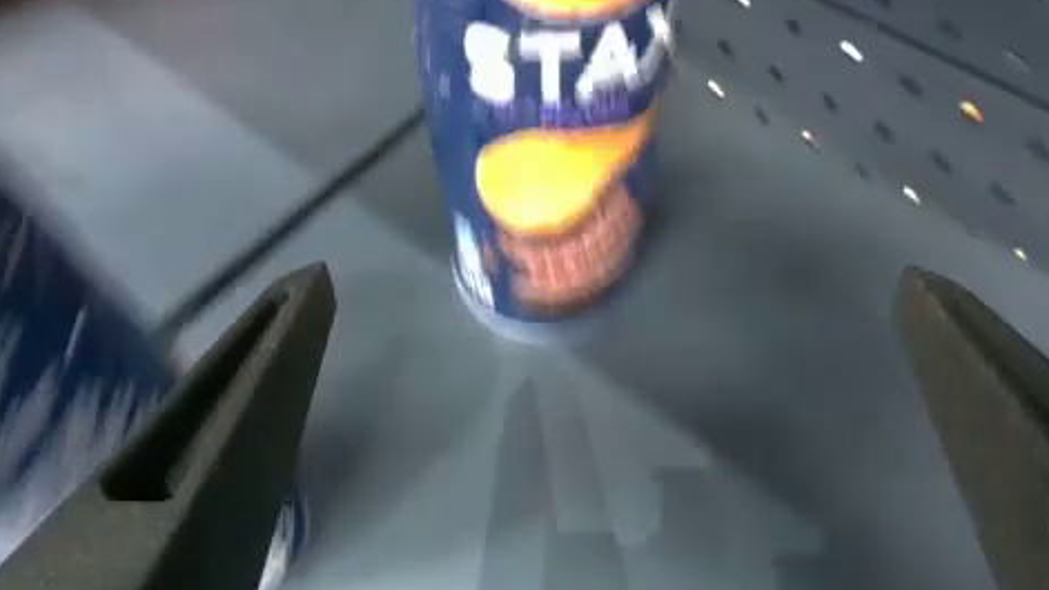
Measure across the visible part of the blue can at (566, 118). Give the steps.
Real span ≈ 5.4 cm
Opposite edges: (430, 118), (653, 118)
Span in pixels = 653 - 430 = 223 px
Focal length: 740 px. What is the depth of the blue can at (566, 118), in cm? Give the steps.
Depth = focal length · real span / span in pixels = 740 · 5.4 / 223 = 17.9 cm
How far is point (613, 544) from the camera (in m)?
0.221
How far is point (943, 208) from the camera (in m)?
0.294
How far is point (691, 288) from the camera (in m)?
0.268
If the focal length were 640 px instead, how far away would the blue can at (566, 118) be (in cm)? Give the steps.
Depth = focal length · real span / span in pixels = 640 · 5.4 / 223 = 15.5 cm
